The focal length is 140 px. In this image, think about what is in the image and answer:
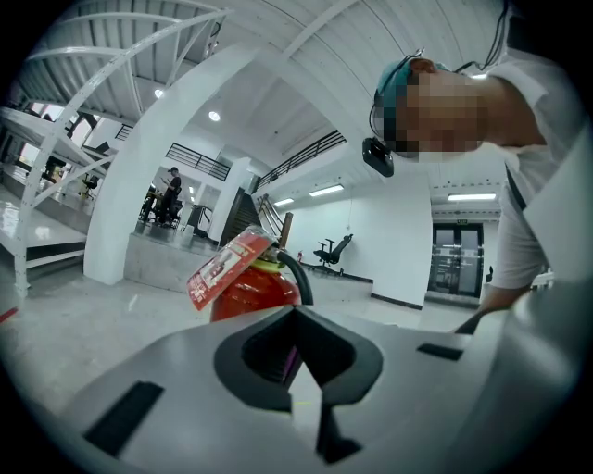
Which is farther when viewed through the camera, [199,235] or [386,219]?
[199,235]

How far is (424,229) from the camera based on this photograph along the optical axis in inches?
86.73

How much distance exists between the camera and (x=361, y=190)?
3526 millimetres

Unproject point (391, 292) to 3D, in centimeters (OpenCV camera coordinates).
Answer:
(192.8, 110.4, 238.0)

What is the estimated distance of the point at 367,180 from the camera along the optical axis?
132.79 inches

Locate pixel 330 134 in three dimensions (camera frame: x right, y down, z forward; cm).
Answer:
(99.1, -290.7, 337.8)

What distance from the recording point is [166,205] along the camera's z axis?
2724 millimetres

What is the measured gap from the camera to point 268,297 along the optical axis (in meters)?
0.161

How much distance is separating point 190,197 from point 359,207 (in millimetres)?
7004

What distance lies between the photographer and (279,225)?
4292 millimetres

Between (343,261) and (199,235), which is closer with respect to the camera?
(343,261)

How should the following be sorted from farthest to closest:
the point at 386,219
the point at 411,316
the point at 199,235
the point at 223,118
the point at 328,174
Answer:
the point at 223,118 > the point at 199,235 > the point at 328,174 > the point at 386,219 > the point at 411,316

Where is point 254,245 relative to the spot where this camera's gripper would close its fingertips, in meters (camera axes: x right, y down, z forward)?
(-0.066, -0.041, 0.084)

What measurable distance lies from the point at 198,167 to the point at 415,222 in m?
7.720

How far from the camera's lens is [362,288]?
2341mm

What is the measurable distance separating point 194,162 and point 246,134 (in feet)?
9.180

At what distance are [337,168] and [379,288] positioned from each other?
282.2cm

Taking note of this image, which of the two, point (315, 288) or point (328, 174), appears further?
point (328, 174)

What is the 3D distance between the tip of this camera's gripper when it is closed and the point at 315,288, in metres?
1.530

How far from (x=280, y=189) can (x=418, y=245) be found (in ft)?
14.143

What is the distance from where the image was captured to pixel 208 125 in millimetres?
4645

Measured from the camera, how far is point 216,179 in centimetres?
548.1

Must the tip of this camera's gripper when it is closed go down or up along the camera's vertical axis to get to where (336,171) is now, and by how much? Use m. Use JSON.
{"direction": "up", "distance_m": 1.671}

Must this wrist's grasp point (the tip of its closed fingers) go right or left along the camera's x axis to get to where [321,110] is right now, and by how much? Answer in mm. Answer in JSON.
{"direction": "right", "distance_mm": 372}

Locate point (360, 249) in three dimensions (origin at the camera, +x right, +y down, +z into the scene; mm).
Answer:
(1565, 294, 3150)

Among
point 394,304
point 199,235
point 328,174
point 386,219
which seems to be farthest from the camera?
point 199,235

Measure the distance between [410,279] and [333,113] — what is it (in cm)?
316.8
